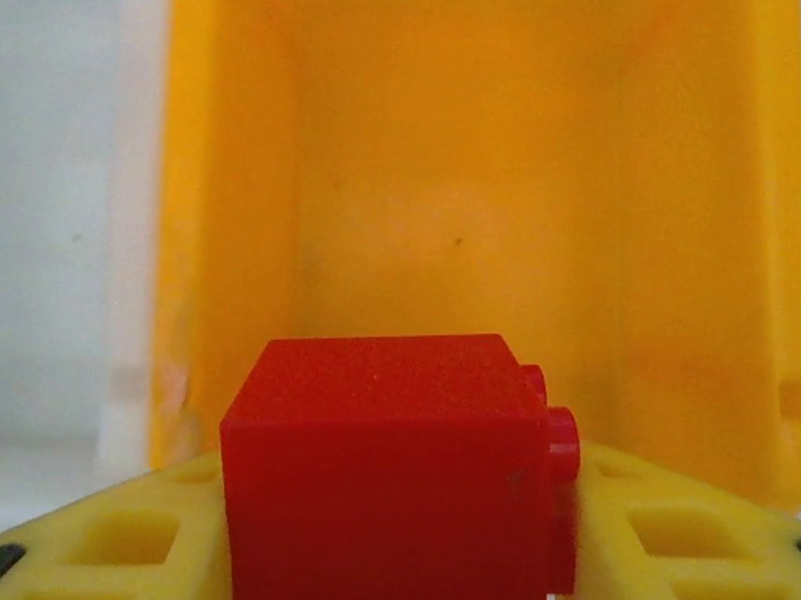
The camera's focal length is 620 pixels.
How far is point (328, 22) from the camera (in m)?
0.192
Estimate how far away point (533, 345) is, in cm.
18.4
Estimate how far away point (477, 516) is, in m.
0.067
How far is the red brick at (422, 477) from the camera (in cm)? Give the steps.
Actual size ≈ 4.1 cm
Opposite edges: (223, 477), (576, 477)
Size in pixels = 576 − 223 = 353 px
Depth = focal length × actual size ÷ size in pixels = 620 × 4.1 ÷ 353 = 7.2 cm
